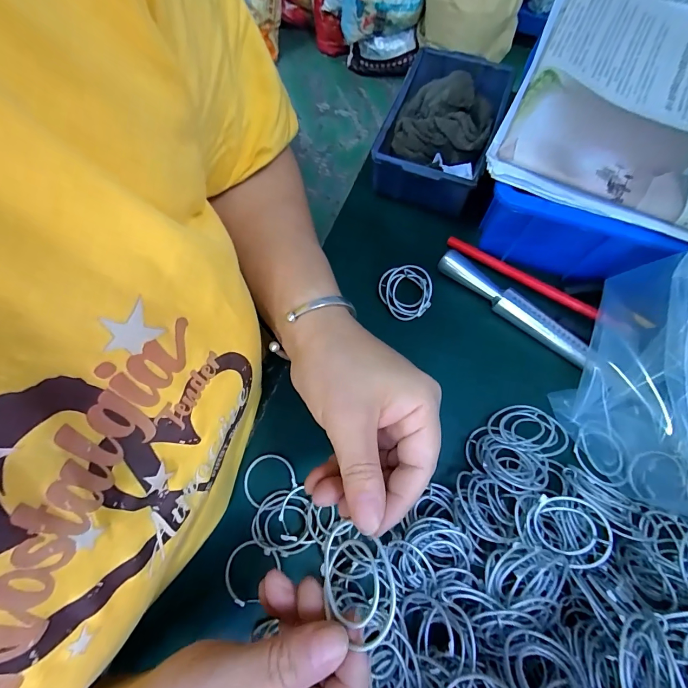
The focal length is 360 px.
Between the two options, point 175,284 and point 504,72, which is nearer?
point 175,284

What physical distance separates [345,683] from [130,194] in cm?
20.2

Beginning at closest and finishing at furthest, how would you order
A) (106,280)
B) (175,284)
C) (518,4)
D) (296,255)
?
1. (106,280)
2. (175,284)
3. (296,255)
4. (518,4)

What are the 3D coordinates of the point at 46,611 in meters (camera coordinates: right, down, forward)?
(-0.116, 0.104, 0.139)

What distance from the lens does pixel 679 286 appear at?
0.206 metres

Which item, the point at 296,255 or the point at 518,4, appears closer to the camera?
the point at 296,255

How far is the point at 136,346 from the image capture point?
0.462 ft

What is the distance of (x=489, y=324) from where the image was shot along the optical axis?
31.8cm

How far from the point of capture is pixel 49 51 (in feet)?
0.324

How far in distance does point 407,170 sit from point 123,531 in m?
0.312

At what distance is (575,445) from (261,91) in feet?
1.079

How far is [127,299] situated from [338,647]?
0.536 ft

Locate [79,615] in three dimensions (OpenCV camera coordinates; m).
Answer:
(-0.111, 0.113, 0.150)

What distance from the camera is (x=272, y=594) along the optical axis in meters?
0.175

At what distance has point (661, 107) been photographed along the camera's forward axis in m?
0.255

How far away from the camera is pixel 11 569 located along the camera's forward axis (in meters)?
0.128

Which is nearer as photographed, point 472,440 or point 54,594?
point 54,594

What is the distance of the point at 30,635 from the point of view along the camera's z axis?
0.135 meters

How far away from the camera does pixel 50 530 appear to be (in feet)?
0.447

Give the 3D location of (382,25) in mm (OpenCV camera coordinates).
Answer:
(131, -1079, 1213)

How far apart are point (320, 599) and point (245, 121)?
0.263 metres

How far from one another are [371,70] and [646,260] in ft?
4.831

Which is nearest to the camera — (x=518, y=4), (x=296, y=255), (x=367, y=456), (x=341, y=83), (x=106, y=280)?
(x=106, y=280)
